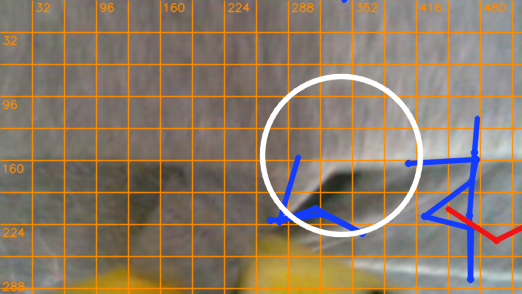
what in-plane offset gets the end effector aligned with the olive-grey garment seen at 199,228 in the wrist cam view left by 0.4 centimetres and up by 1.1 centimetres
